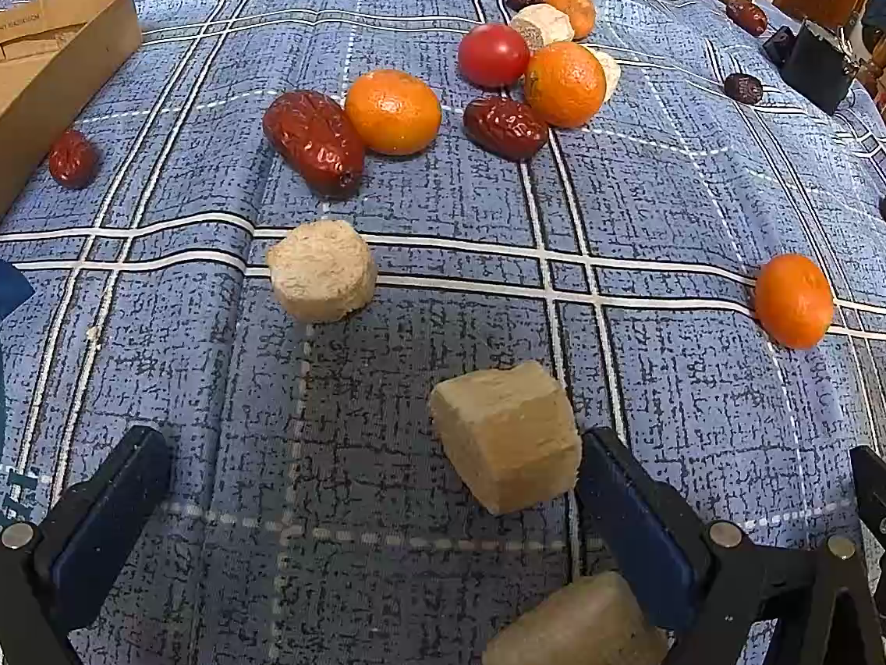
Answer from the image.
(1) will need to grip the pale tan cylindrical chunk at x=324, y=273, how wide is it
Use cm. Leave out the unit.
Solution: 3
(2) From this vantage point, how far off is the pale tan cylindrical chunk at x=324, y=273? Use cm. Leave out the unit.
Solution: 12
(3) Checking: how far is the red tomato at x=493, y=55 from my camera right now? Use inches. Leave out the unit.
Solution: 7
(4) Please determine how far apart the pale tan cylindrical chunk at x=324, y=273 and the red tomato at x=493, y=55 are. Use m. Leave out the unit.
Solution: 0.12
